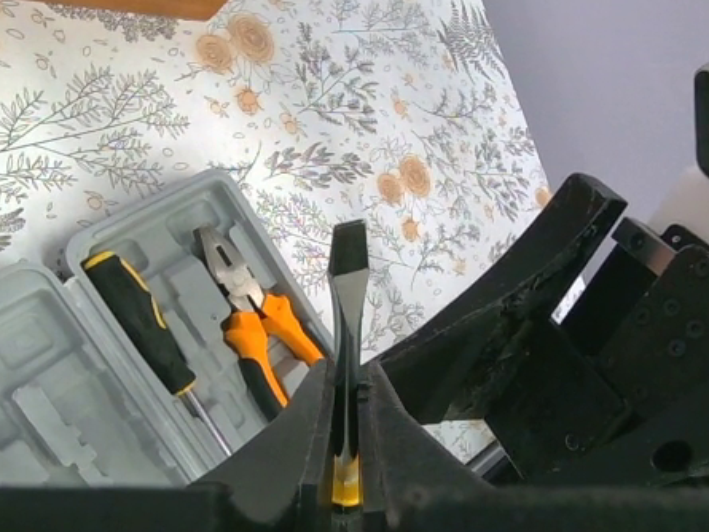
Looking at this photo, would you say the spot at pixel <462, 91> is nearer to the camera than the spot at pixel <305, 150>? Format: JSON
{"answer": false}
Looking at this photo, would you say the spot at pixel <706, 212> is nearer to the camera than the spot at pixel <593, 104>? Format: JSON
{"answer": true}
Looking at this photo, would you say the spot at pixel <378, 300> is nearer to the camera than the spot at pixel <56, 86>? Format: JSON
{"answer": false}
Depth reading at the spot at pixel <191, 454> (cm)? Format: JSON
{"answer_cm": 32.2}
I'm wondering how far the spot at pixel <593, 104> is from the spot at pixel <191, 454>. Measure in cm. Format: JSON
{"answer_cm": 61.0}
